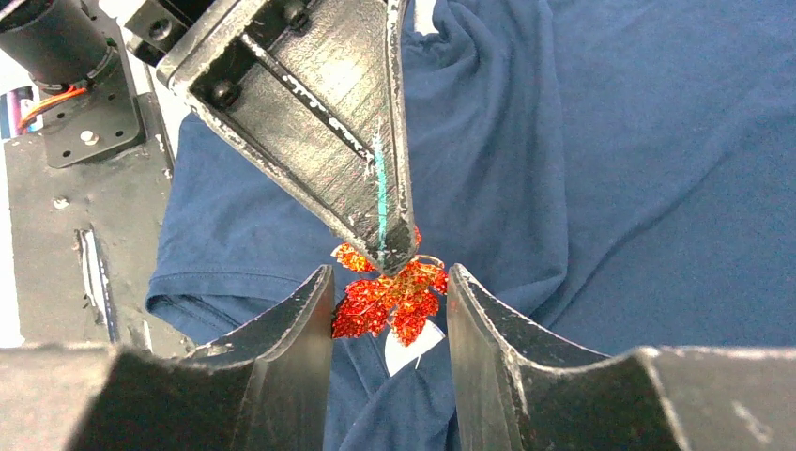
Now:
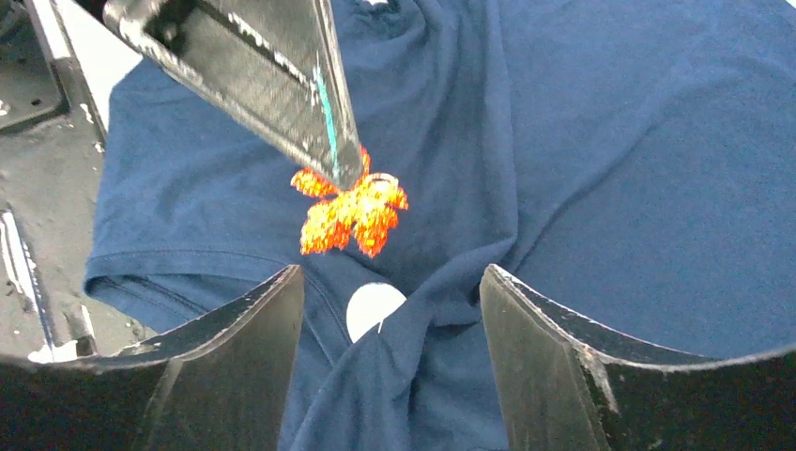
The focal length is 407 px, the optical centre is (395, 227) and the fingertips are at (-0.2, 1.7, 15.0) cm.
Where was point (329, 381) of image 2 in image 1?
[364, 414]
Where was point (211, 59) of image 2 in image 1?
[263, 116]
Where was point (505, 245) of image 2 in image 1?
[554, 282]
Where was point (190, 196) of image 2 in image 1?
[243, 221]
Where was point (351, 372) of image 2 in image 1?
[386, 408]
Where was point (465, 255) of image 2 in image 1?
[510, 291]
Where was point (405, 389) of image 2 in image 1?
[442, 430]
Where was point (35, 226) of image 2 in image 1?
[110, 245]
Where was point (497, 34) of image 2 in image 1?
[550, 61]
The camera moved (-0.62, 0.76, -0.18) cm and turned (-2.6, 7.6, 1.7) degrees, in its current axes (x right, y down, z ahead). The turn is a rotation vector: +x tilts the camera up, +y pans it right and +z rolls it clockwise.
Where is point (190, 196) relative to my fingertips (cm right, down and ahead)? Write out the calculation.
Match in image 1: (243, 221)
Lens distortion: small, but the point shifts too little to triangulate reliably
Estimated depth ≈ 26.2 cm
Right of the camera = (x - centre x) × depth / focal length = (190 - 395) × 26.2 / 407 = -13.2 cm
Down from the camera = (y - centre y) × depth / focal length = (196 - 227) × 26.2 / 407 = -2.0 cm
Offset = (right, down, depth) - fingertips = (-13.2, -2.0, 26.2) - (-0.2, 1.7, 15.0) = (-13.0, -3.7, 11.2) cm
Between the fingers? no
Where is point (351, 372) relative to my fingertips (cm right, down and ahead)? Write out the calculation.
Match in image 1: (386, 408)
Lens distortion: small
Without the rotation = (386, 408) rotated by (2.6, -7.6, -1.7) degrees = (337, 389)
Shift in y = 389 - 372 = 17 px
Pixels from centre = 389 - 227 = 162 px
Depth = (focal length × move down - pixels from centre × move ahead) / shift = (407 × 0.76 - 162 × (-0.18)) / 17 = (309.32 - (-29.16)) / 17 = 338.48 / 17 = 19.9 cm
Right of the camera = (x - centre x) × depth / focal length = (351 - 395) × 19.9 / 407 = -2.2 cm
Down from the camera = (y - centre y) × depth / focal length = (372 - 227) × 19.9 / 407 = 7.1 cm
Offset = (right, down, depth) - fingertips = (-2.2, 7.1, 19.9) - (-0.2, 1.7, 15.0) = (-2.0, 5.4, 4.9) cm
Between the fingers? no
